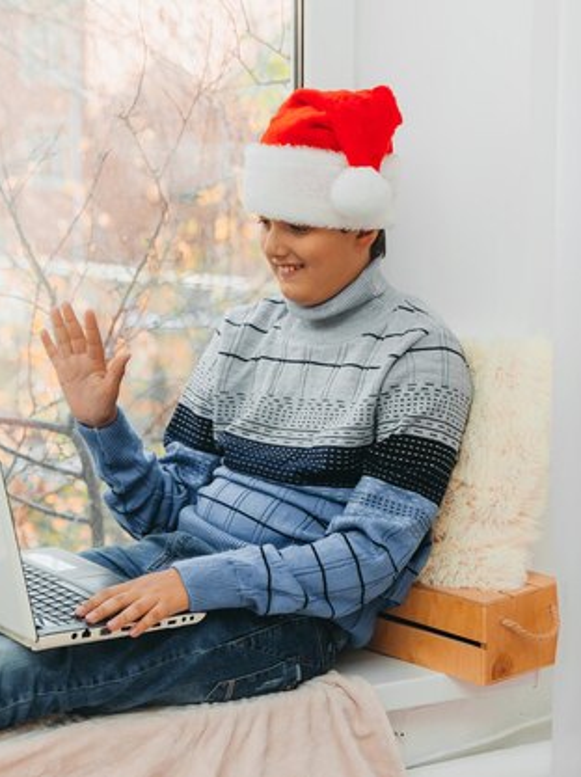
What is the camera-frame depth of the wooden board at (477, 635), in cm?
163.6
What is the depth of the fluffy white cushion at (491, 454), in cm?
165.3
